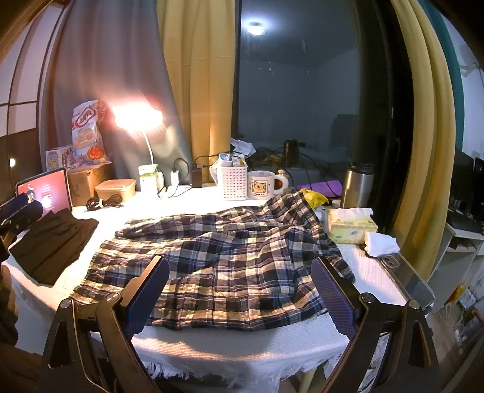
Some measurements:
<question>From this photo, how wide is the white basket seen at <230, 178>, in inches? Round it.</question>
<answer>4 in</answer>
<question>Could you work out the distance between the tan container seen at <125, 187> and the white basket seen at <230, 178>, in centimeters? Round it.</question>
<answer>39 cm</answer>
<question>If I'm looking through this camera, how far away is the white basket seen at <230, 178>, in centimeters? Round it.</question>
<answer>59 cm</answer>
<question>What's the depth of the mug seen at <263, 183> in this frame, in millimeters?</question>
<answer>605 mm</answer>
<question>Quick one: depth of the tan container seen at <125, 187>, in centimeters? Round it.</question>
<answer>58 cm</answer>
